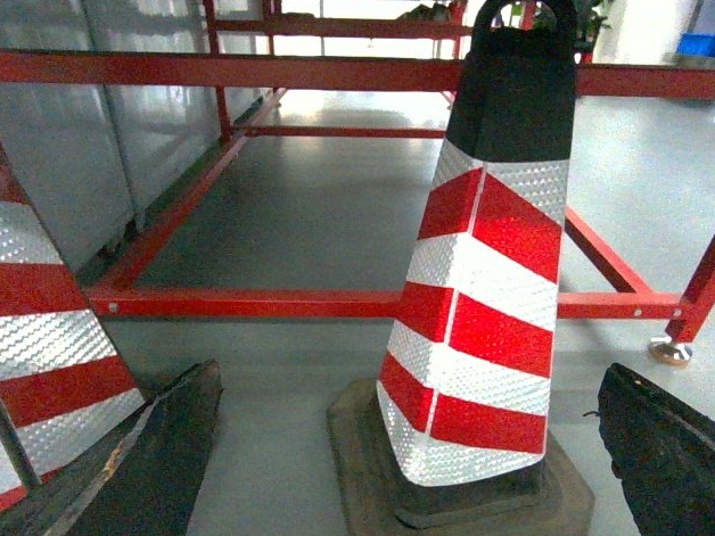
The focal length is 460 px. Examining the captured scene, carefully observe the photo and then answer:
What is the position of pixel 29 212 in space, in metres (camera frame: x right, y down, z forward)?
(-0.352, -0.060, 0.502)

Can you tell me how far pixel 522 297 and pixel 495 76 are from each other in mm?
228

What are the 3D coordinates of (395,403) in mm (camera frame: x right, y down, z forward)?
(53, 190, 638)

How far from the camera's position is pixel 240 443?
2.470 ft

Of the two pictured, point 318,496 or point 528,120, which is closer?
point 528,120

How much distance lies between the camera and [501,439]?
1.895 feet

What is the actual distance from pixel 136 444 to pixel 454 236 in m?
0.427

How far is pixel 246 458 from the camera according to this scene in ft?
2.389

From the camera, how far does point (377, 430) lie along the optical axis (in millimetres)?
727

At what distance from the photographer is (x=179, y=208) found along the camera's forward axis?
1.263 m

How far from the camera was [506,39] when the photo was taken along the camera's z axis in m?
0.429

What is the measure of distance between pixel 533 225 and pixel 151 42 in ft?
4.467

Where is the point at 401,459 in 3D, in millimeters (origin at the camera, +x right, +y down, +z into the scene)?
(58, 258, 609)

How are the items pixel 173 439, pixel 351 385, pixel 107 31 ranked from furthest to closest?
pixel 107 31
pixel 351 385
pixel 173 439

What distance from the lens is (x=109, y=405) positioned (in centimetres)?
60.9

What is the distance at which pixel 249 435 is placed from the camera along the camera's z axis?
76.7cm

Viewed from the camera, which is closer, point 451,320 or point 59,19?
point 451,320

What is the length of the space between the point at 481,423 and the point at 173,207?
1.031m

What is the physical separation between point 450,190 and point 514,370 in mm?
228

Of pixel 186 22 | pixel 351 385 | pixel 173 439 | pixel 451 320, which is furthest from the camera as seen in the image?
pixel 186 22

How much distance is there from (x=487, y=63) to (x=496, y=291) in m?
0.226

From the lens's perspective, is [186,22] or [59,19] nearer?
[59,19]

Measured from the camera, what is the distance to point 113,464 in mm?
69
